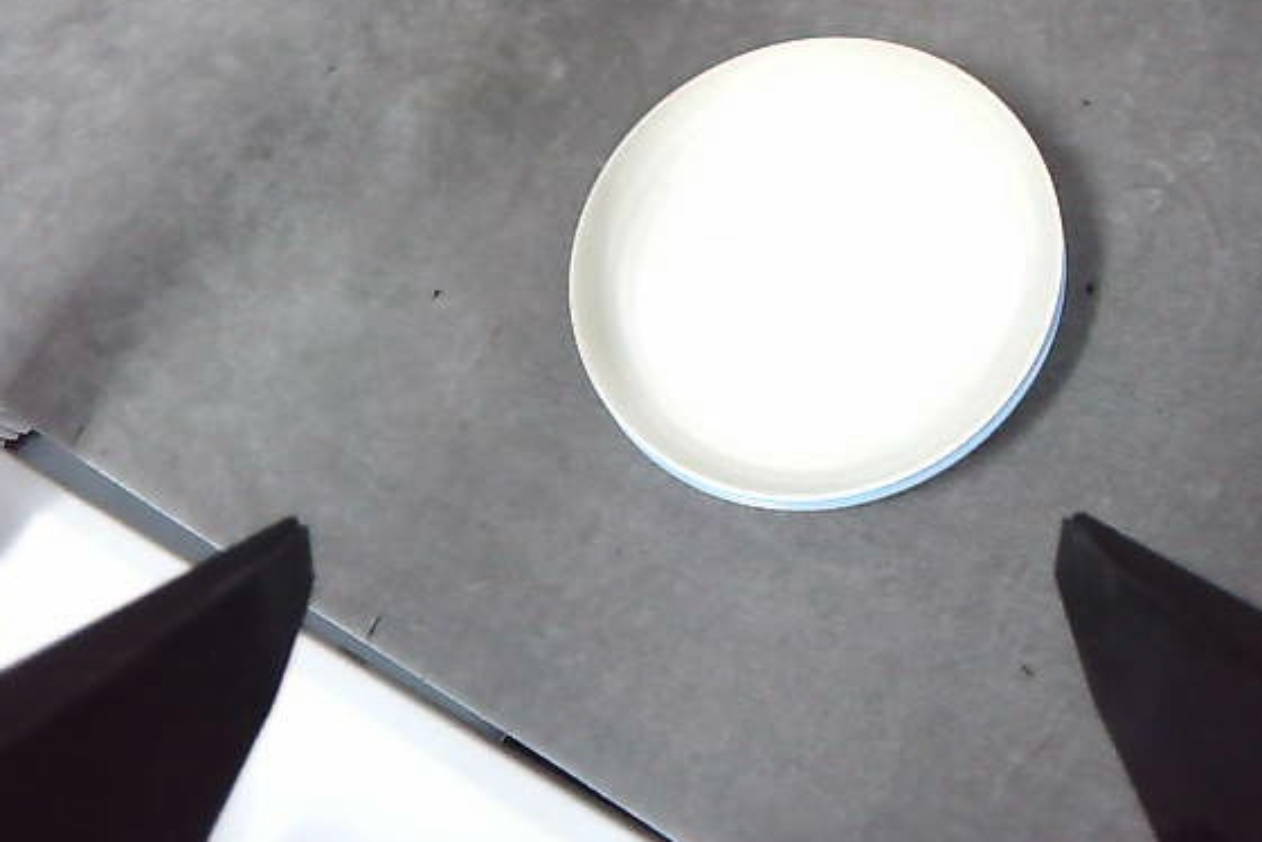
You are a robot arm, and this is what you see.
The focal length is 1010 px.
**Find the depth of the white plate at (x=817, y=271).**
43.7 centimeters

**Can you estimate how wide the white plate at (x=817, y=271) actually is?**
20.9 centimeters

